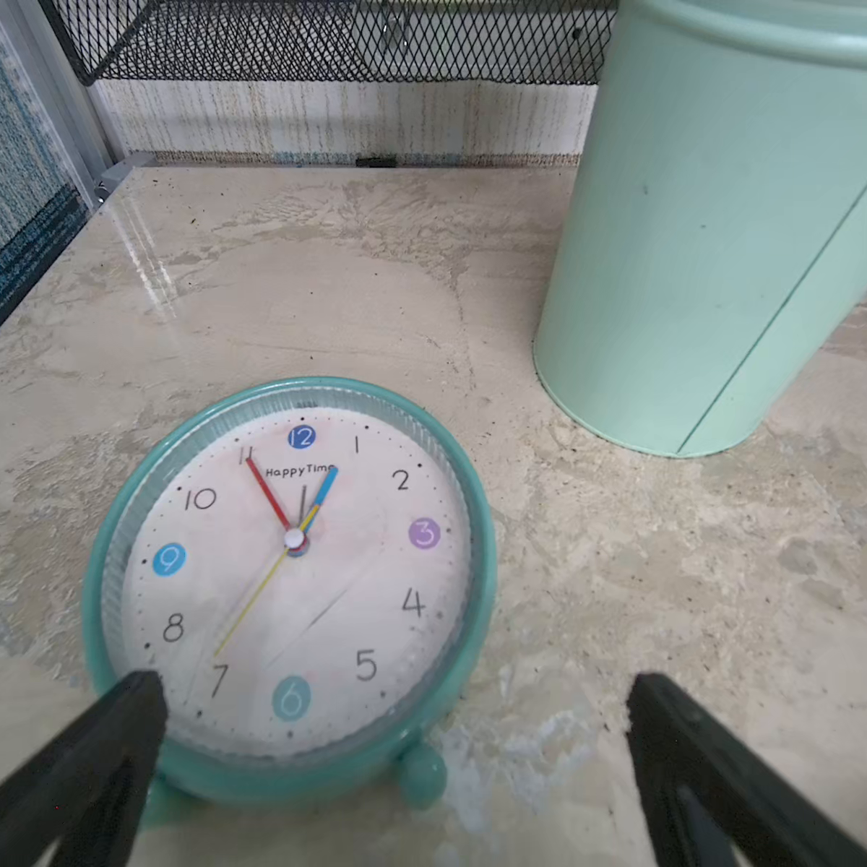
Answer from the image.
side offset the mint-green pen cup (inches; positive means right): 4
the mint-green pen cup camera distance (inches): 4
